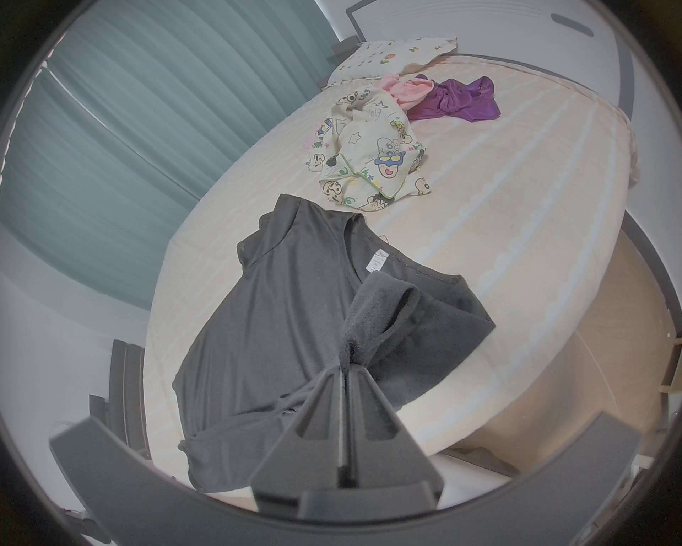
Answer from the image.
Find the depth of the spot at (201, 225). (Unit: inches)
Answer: The spot at (201, 225) sits about 27.2 inches away.
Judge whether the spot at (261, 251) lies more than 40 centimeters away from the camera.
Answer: No
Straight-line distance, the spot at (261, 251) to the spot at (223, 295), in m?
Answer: It's about 0.142 meters.
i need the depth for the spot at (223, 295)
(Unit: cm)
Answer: 36.8 centimeters from the camera.
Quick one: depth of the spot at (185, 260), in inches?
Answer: I'd estimate 24.2 inches.
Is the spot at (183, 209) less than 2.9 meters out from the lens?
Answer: Yes
